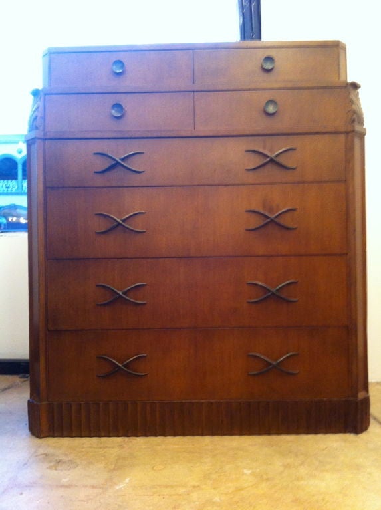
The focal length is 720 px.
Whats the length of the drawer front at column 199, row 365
0.91 m
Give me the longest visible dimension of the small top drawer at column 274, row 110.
0.48 m
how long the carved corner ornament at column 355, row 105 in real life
0.13 m
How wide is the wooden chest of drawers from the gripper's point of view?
1.02 m
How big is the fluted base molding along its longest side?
1.04 m
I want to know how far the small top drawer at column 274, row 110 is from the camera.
2.22 m
